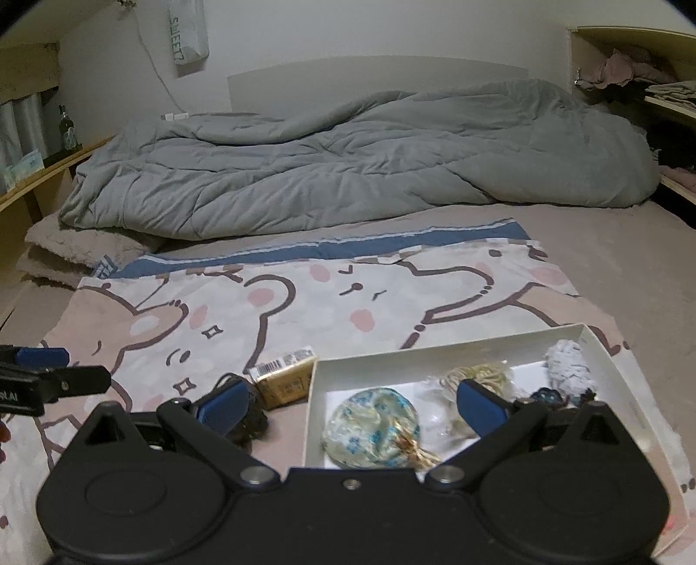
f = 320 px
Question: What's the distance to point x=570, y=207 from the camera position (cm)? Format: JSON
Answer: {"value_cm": 68.8}

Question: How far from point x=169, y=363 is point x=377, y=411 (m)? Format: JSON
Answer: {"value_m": 0.302}

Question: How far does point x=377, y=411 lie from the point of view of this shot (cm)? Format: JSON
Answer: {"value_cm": 28.8}

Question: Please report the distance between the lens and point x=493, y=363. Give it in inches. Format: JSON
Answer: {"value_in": 13.1}

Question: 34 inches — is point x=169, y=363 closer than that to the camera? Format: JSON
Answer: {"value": true}

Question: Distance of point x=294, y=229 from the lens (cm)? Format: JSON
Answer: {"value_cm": 71.6}

